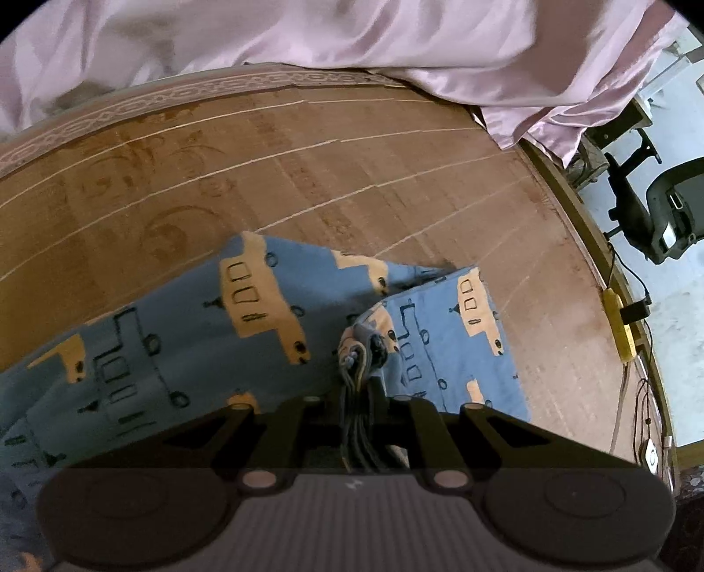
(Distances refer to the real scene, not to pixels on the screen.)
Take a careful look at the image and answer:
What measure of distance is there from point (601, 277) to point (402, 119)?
1.861 feet

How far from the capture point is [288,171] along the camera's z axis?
0.836ft

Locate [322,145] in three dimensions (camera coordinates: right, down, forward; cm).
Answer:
(-3.2, -15.2, 28.5)

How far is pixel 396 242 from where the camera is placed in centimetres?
28.6

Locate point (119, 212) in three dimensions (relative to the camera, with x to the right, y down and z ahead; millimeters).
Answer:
(-161, -63, 173)

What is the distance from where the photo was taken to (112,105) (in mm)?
182

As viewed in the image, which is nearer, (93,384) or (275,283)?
(93,384)

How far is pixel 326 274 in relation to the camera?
22.9 cm

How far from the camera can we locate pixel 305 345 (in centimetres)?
20.2

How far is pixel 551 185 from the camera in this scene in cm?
58.8

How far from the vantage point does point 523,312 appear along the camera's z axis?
1.159 ft

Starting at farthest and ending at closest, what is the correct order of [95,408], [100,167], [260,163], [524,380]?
1. [524,380]
2. [260,163]
3. [100,167]
4. [95,408]

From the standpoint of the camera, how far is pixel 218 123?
0.235m

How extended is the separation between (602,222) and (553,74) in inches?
65.99

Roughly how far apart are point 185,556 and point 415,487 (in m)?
0.045

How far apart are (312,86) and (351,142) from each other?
97 millimetres

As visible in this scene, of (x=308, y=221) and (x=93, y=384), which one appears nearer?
(x=93, y=384)
